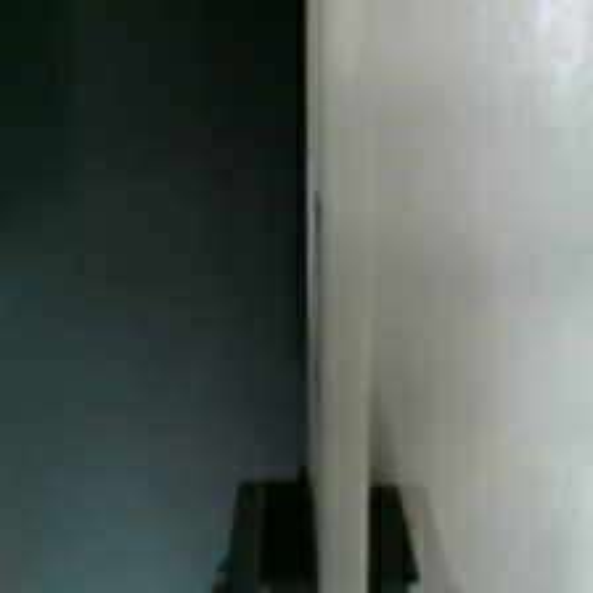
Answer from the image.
Q: Say the depth of pixel x=221, y=483. (Unit: cm)
A: Along the camera's viewing axis, pixel x=221, y=483 is 10.6 centimetres out.
Q: Where along the depth axis is pixel x=213, y=266, counting from the camera? (Unit: cm)
A: Along the camera's viewing axis, pixel x=213, y=266 is 9.7 centimetres out.
Q: In the actual world, pixel x=213, y=266 is how far from pixel x=271, y=268? (Unit: cm)
A: The actual distance between pixel x=213, y=266 and pixel x=271, y=268 is close to 1.4 centimetres.
Q: Check whether the distance from the camera to pixel x=186, y=345 is below 7 centimetres. Answer yes or no.
A: No.
Q: How far from the camera would you say pixel x=268, y=281 is? (Unit: cm)
A: As far as I can tell, pixel x=268, y=281 is 9.7 centimetres from the camera.
Q: Compute the depth of pixel x=244, y=86 in camera coordinates. (Unit: cm)
A: The camera is separated from pixel x=244, y=86 by 9.3 centimetres.
Q: What depth would a depth sensor at the camera report for pixel x=271, y=268? (Unit: cm)
A: The camera is separated from pixel x=271, y=268 by 9.7 centimetres.
Q: At what distance from the camera does pixel x=183, y=541 appear? (Unit: cm)
A: The depth of pixel x=183, y=541 is 11.0 centimetres.
